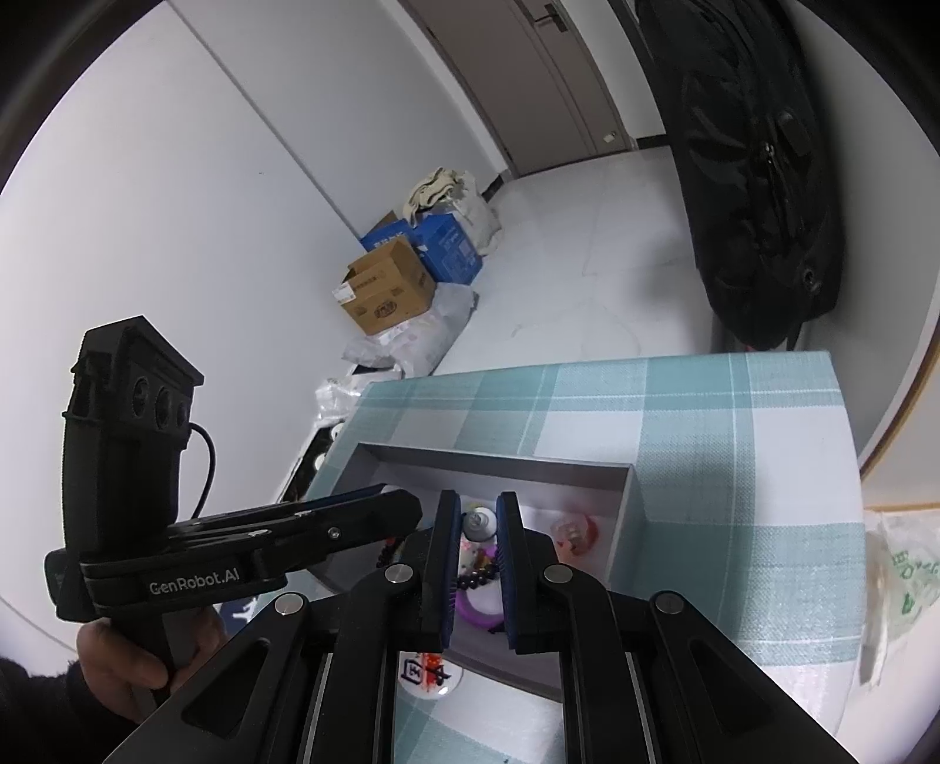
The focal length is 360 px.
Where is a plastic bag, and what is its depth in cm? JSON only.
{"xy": [416, 343], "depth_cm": 107.0}
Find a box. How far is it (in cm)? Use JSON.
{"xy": [386, 287], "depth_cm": 106.2}
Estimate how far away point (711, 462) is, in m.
0.174
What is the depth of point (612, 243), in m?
1.122
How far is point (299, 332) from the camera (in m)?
1.068
